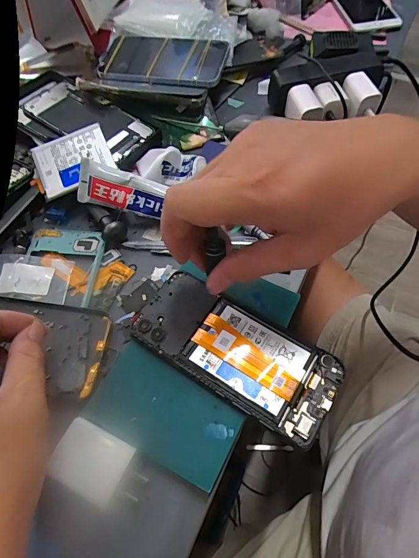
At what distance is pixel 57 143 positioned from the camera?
377 mm

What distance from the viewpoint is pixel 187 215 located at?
0.654 ft

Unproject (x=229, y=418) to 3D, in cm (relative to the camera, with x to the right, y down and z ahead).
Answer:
(1.4, 10.0, 26.2)

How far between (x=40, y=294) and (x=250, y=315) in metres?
0.193

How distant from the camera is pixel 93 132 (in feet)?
1.244

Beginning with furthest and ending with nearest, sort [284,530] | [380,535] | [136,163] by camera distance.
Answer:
[284,530], [136,163], [380,535]

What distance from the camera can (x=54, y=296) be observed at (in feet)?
1.090

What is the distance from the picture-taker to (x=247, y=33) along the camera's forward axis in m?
0.524

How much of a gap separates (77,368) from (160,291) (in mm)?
90

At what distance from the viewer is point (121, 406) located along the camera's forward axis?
27.4cm

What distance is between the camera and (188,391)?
0.273 metres

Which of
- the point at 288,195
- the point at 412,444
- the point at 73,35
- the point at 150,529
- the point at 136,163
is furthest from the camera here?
the point at 73,35

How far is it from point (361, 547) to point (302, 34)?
2.074ft

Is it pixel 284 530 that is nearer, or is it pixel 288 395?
pixel 288 395

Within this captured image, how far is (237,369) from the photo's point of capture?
0.887 feet

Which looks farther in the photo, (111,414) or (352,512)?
(352,512)

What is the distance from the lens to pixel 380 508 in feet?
1.004

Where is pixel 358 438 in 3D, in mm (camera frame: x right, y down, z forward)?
(177, 189, 433)

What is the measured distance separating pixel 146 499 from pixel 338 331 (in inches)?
14.85

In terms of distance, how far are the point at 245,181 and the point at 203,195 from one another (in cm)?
2.4

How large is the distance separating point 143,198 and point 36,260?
119 mm

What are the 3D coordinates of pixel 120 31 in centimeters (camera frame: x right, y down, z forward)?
(-12.5, -34.8, 51.1)
